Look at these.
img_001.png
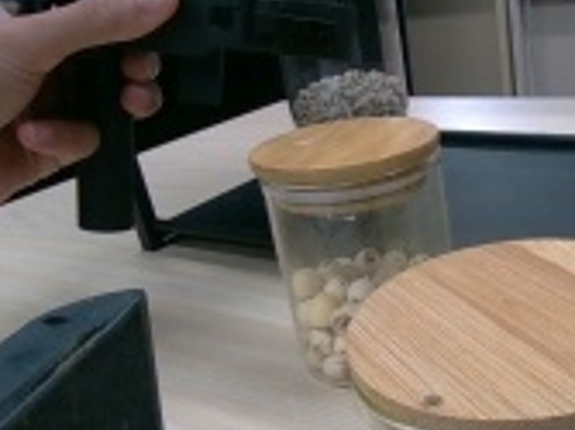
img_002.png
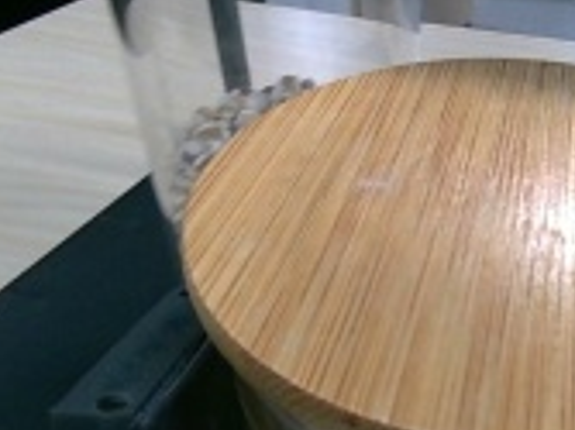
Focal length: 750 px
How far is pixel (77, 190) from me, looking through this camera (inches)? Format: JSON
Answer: {"result_in": 16}
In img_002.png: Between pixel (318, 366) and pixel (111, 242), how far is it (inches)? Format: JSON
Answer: {"result_in": 11}
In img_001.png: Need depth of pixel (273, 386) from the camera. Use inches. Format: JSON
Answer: {"result_in": 12}
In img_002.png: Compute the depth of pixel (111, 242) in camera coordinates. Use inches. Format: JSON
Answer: {"result_in": 13}
